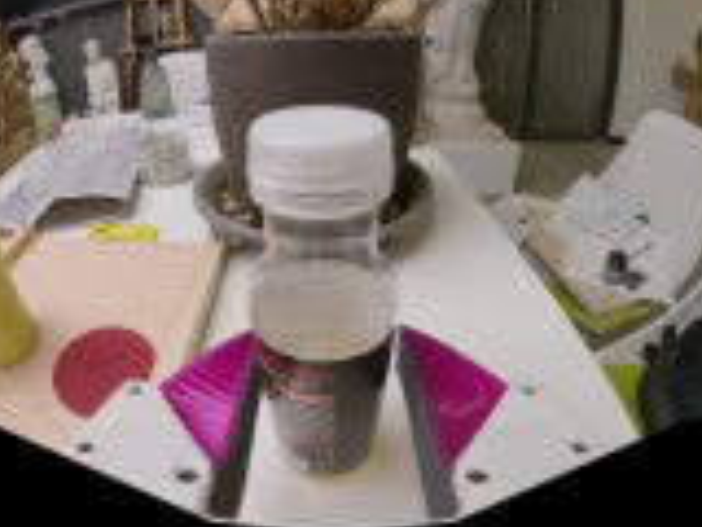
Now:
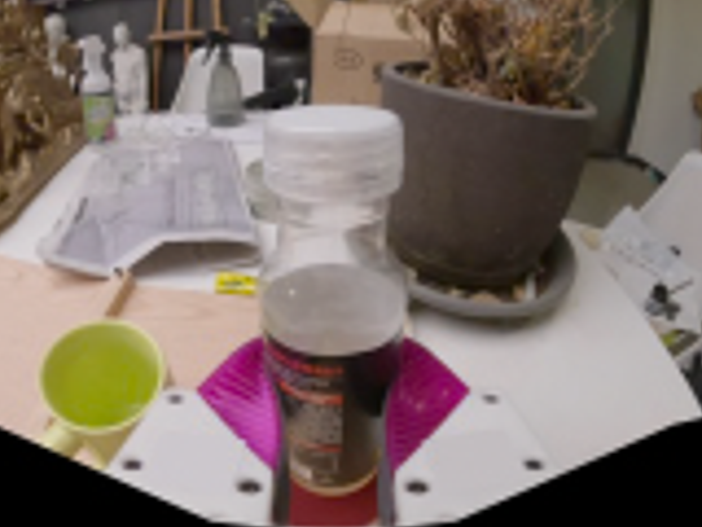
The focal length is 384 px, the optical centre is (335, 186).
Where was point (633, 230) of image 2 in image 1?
[594, 199]
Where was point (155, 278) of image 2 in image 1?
[54, 231]
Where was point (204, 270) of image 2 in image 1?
[90, 222]
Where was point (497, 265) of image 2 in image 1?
hidden
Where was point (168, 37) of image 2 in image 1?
[137, 49]
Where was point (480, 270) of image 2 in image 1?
hidden
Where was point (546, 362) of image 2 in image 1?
hidden
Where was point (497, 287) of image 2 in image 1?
hidden
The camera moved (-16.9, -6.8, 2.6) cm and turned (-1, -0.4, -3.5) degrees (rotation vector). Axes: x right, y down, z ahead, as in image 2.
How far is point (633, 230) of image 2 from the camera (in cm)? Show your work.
Same point in image 1: (594, 199)
Lens distortion: too large to triangulate
Depth ~ 91.6 cm
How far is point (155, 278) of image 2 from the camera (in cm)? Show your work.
Same point in image 1: (54, 231)
Lens distortion: too large to triangulate
Depth ~ 36.2 cm
